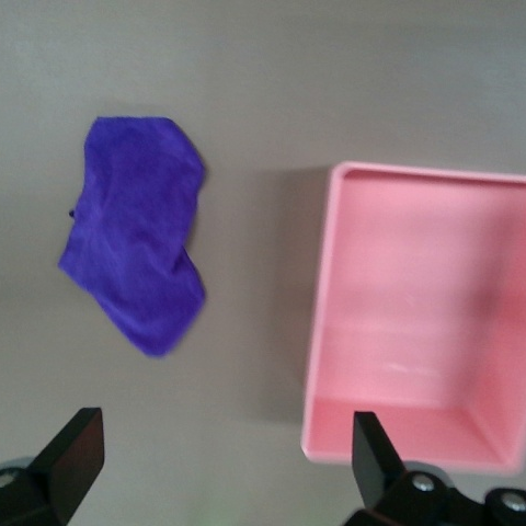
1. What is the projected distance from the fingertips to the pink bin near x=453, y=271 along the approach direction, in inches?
~13.1 in
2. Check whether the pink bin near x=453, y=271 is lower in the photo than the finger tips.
no
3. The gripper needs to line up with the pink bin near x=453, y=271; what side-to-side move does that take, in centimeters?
right: 24.0 cm
